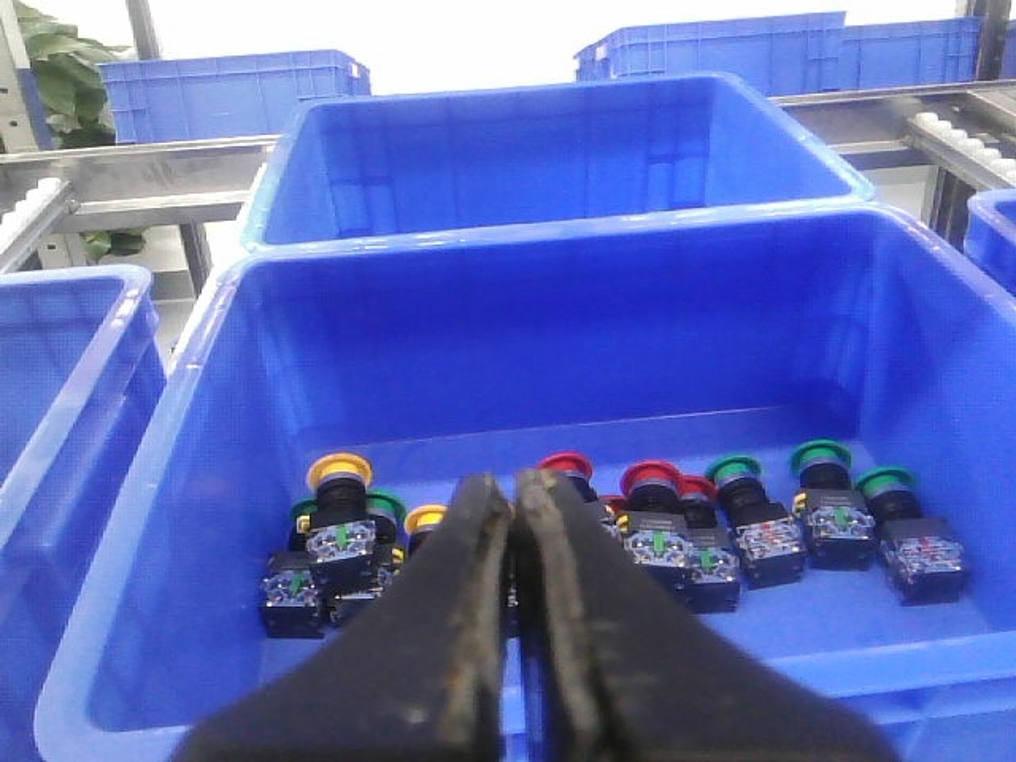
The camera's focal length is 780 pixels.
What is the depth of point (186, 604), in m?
0.33
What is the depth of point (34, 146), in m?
1.24
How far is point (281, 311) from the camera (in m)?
0.49
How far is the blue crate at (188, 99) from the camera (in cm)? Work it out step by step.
Physical size ≈ 49.8 cm
Edge pixels: (110, 103), (369, 87)
Apparent size = √((369 − 110)² + (103 − 87)²) = 259 px
Depth = focal length × physical size ÷ apparent size = 780 × 49.8 ÷ 259 = 150.0 cm
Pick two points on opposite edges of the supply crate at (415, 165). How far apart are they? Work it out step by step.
Physical size ≈ 43.0 cm
Edge pixels: (260, 181), (820, 142)
Apparent size = √((820 − 260)² + (181 − 142)²) = 561 px
